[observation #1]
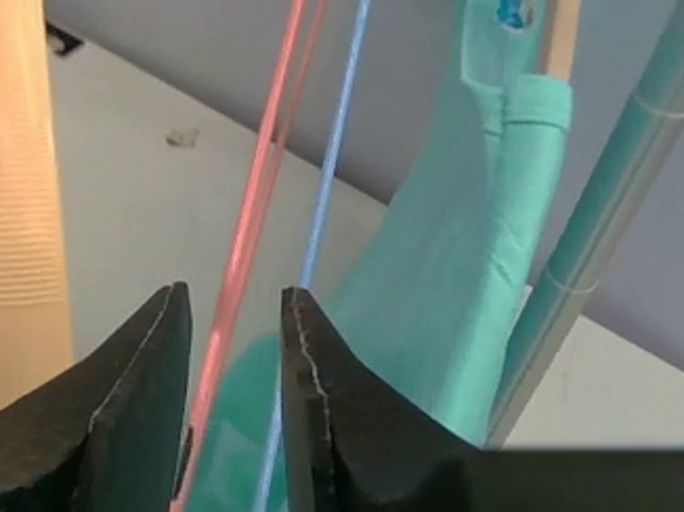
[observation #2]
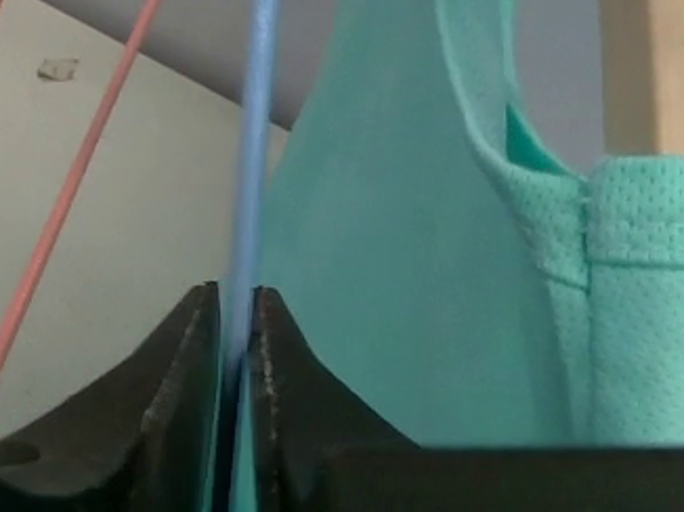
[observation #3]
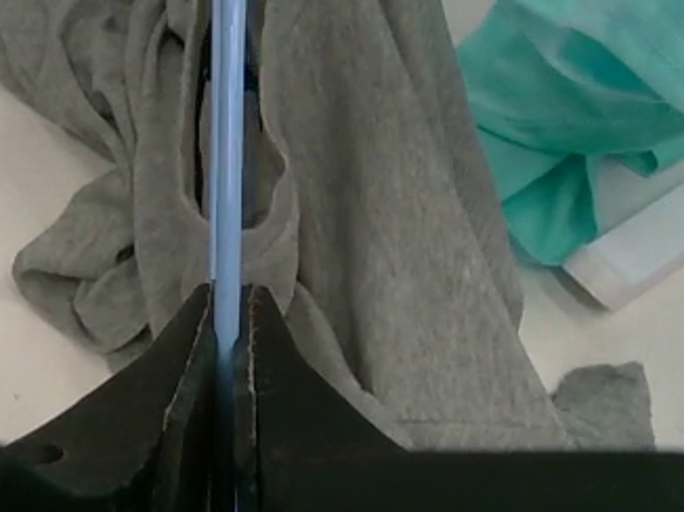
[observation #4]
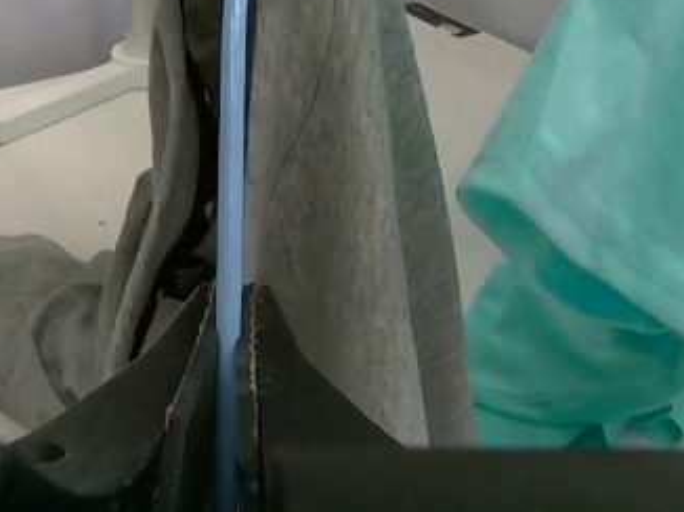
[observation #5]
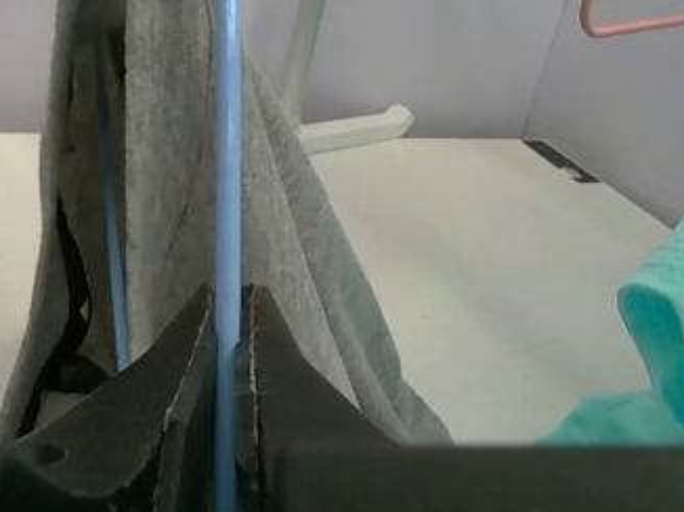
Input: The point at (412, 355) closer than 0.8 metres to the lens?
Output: yes
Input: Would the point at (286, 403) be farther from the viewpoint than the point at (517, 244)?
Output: no
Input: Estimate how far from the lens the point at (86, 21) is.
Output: ~0.188 metres
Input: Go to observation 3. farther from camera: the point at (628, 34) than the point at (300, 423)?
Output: yes
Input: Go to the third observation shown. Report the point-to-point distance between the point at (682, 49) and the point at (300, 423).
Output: ~0.224 metres
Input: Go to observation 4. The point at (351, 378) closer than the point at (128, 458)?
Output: no
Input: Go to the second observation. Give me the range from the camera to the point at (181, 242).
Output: ~0.527 metres
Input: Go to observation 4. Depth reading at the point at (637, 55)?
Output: ~0.203 metres
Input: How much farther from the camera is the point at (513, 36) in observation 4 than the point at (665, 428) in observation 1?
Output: 0.219 metres
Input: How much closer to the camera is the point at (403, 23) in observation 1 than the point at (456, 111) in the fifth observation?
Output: 0.372 metres
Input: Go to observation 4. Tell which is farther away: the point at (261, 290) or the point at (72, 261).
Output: the point at (72, 261)
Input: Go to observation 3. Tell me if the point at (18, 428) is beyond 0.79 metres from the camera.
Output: no
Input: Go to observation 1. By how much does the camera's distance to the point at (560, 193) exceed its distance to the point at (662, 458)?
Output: ~0.603 metres
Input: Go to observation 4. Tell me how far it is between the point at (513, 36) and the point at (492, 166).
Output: ~0.724 metres
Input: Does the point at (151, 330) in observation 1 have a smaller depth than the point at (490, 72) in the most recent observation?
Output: yes
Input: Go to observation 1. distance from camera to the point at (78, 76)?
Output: ~0.749 metres
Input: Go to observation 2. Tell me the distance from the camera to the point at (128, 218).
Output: ~0.525 metres
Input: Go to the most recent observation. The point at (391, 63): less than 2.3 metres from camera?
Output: yes
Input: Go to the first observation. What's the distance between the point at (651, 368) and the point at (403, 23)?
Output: ~0.336 metres
